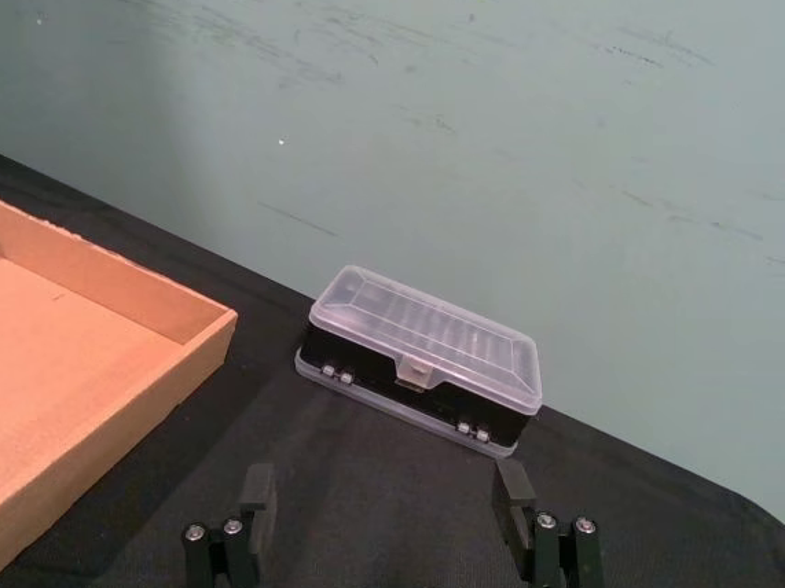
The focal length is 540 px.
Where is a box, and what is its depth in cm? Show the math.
Pixel: (397, 349)
Edges: (309, 313), (538, 407)
Apparent size = sqrt((538 - 309)^2 + (407 - 313)^2) = 248 px
Physical size: about 15.0 cm
Distance from the camera = focal length * physical size / apparent size = 540 * 15.0 / 248 = 32.7 cm
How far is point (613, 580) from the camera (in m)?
0.292
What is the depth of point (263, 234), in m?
0.760
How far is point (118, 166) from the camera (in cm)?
80.4
